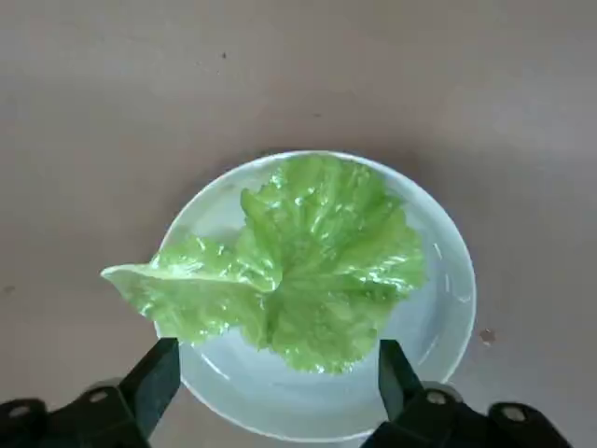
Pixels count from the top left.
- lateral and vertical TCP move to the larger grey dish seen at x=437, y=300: right 8.8 cm and up 0.2 cm
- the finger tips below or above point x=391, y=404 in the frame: above
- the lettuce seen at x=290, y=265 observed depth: 20.2 cm
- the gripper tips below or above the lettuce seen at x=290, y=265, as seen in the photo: below
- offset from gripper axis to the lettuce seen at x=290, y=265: right 0.2 cm and up 2.4 cm
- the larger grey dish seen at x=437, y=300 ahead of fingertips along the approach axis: 5.7 cm
